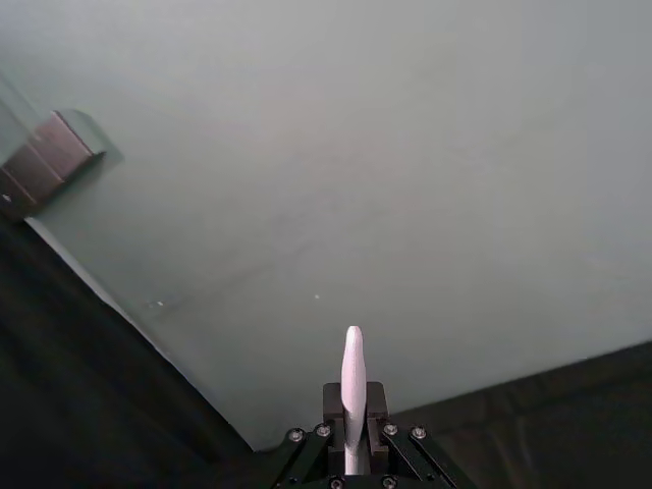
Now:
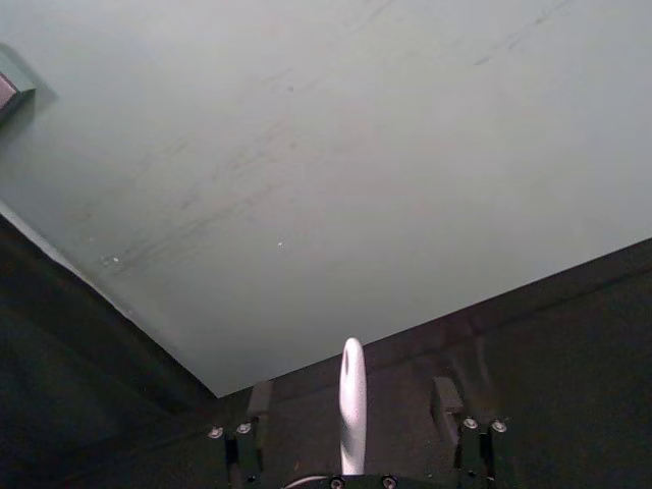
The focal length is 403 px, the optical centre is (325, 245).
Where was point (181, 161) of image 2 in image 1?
[230, 217]
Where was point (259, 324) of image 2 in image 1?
[292, 372]
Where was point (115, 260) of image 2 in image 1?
[160, 304]
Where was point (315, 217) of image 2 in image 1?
[352, 273]
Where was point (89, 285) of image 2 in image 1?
[133, 326]
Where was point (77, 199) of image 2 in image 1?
[131, 247]
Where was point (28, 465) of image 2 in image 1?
out of view
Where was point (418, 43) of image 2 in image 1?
[457, 120]
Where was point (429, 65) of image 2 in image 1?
[467, 140]
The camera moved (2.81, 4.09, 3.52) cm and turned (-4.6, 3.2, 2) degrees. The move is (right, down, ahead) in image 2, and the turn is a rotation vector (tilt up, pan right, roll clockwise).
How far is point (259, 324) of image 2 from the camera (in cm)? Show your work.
Same point in image 1: (292, 372)
Lens distortion: small
With the camera's turn undone = (292, 372) rotated by (4.6, -3.2, -2) degrees = (274, 339)
Shift in x = 274 - 259 = 15 px
Pixels from centre = 274 - 325 = -51 px
Depth = (focal length * move right - pixels from centre * move ahead) / shift = (403 * 2.81 - (-51) * 3.52) / 15 = (1132.43 - (-179.52)) / 15 = 1311.95 / 15 = 87.5 cm
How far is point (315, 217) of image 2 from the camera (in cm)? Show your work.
Same point in image 1: (352, 273)
Lens distortion: small
With the camera's turn undone = (352, 273) rotated by (4.6, -3.2, -2) degrees = (330, 240)
Shift in y = 240 - 217 = 23 px
Pixels from centre = 240 - 245 = -5 px
Depth = (focal length * move down - pixels from centre * move ahead) / shift = (403 * 4.09 - (-5) * 3.52) / 23 = (1648.27 - (-17.6)) / 23 = 1665.87 / 23 = 72.4 cm
